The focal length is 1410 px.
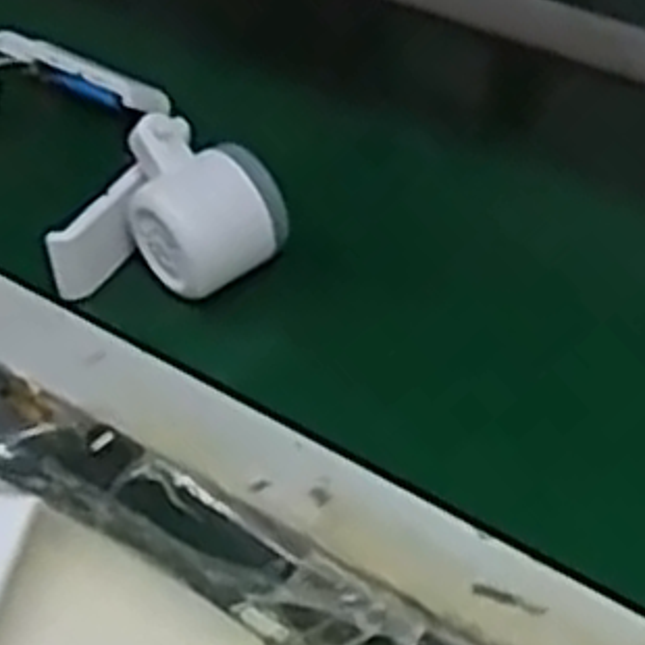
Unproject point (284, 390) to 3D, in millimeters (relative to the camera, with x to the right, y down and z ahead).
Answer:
(-18, 32, 686)

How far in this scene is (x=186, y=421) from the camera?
1.938ft

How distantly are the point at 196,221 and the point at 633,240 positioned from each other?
0.955 feet

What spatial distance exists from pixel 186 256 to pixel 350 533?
0.510ft

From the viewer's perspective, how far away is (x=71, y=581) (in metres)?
0.532

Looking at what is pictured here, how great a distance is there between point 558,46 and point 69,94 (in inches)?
11.01

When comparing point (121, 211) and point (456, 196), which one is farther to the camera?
point (456, 196)

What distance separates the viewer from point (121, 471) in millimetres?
586

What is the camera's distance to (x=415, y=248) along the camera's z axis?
0.820 metres

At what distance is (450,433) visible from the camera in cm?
80.6

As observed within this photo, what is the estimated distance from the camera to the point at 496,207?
0.827 m

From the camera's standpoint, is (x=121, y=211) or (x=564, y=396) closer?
(x=121, y=211)

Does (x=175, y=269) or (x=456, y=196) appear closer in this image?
(x=175, y=269)

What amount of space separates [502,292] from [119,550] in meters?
0.340

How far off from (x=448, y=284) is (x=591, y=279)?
0.083m

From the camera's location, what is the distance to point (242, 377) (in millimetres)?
671

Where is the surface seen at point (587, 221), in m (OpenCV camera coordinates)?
(0.154, -0.059, 0.814)

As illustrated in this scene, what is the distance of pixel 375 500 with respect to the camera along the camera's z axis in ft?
1.864

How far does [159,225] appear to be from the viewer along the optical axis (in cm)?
63.9

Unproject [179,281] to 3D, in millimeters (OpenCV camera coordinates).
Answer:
(-65, -19, 643)

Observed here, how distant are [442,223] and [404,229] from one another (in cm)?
2.3
